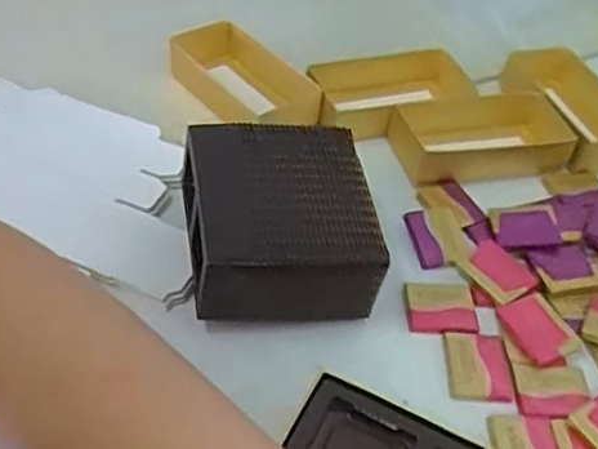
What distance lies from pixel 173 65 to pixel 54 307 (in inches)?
12.73

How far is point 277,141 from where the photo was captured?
0.41 metres

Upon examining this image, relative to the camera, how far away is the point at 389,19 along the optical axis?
74.6cm

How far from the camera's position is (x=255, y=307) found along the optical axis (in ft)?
1.24

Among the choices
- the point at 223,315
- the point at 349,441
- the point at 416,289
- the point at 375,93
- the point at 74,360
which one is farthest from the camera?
the point at 375,93

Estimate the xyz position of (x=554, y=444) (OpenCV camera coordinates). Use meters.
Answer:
(0.126, 0.108, 0.359)

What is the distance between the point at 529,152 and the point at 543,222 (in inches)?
2.55

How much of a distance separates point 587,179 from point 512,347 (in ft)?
0.55

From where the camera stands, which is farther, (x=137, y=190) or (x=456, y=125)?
(x=456, y=125)

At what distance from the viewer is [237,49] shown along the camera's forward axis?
1.802 ft

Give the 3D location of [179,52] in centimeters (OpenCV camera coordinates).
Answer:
(-8.9, -12.9, 53.9)

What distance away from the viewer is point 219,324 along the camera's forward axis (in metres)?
0.39

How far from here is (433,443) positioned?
12.73 inches

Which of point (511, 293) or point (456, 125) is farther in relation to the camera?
point (456, 125)

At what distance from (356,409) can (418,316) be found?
0.287 feet

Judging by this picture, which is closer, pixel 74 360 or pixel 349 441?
pixel 74 360

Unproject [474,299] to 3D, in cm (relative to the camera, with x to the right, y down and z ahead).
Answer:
(10.2, 4.4, 42.0)

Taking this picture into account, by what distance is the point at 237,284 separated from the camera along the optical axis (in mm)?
360

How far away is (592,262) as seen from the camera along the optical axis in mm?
439

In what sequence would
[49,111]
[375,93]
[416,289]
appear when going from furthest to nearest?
[375,93], [49,111], [416,289]

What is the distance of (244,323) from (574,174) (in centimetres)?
26.4

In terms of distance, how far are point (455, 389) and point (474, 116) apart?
0.752 feet

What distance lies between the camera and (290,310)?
384mm
